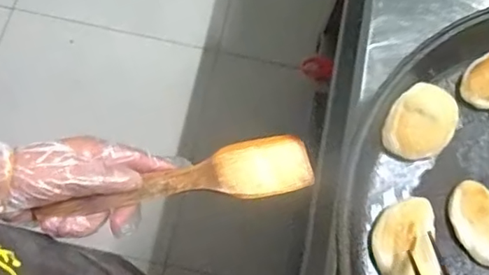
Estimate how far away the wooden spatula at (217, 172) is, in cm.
47.3
